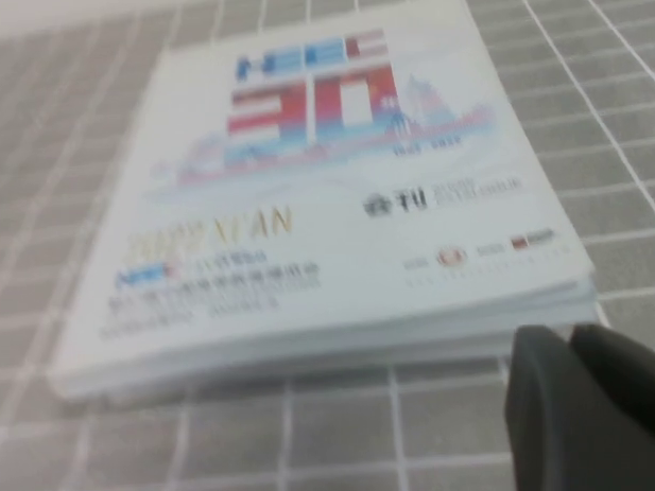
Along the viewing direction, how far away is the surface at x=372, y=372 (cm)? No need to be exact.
27
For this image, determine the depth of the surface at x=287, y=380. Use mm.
279
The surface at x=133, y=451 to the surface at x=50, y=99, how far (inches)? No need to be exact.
16
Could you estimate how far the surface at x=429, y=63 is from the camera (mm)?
358
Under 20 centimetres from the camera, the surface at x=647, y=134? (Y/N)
N
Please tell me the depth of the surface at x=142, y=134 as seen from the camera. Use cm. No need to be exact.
36
